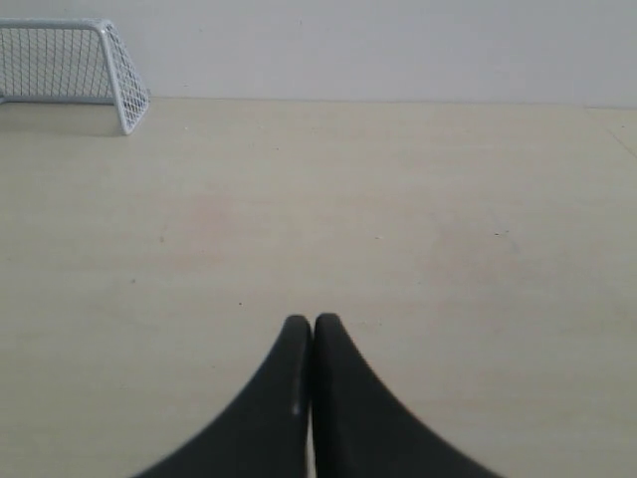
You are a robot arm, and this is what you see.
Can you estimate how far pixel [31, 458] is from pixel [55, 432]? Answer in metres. approximately 0.017 metres
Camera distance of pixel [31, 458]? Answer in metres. approximately 0.266 metres
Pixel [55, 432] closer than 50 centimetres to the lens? yes
